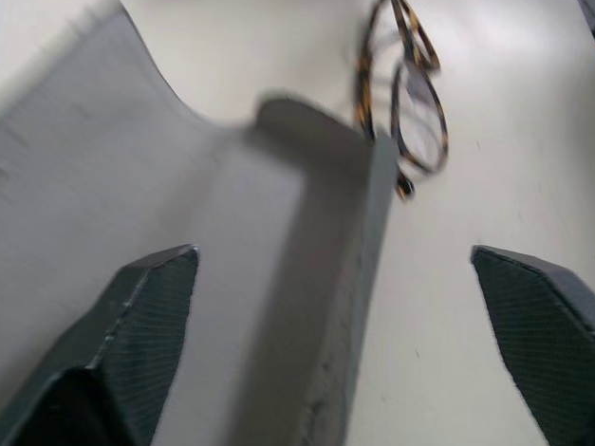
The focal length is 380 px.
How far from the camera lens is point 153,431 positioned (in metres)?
0.07

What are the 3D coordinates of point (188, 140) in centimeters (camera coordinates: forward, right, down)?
(15.1, -4.4, -3.3)

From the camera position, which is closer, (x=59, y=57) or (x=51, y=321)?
(x=51, y=321)

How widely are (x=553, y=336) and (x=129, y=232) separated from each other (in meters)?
0.12

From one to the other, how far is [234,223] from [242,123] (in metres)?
0.05

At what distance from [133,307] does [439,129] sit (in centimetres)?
17.3

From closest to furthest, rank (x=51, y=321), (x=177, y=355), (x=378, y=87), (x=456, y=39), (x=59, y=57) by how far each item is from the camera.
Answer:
(x=177, y=355) < (x=51, y=321) < (x=59, y=57) < (x=378, y=87) < (x=456, y=39)

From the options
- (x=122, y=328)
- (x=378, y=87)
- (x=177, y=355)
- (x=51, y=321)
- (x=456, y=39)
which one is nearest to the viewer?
(x=122, y=328)

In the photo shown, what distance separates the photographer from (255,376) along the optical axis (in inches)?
4.51

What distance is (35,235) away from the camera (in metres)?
0.12

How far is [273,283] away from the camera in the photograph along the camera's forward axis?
13.1 centimetres

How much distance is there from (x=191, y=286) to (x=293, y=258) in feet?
0.16

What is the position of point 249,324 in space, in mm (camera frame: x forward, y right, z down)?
(122, -16, 33)

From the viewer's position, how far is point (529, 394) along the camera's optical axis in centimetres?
7.6

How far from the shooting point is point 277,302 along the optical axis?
12.7cm

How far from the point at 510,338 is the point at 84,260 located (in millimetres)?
121

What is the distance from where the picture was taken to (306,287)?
132mm

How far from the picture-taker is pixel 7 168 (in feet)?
0.41

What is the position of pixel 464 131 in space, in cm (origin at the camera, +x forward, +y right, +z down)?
(19.3, 8.7, -4.8)

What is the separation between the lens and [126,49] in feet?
0.54

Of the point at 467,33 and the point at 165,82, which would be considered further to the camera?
the point at 467,33

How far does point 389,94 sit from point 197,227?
0.12 m

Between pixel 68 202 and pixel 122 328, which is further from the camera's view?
pixel 68 202
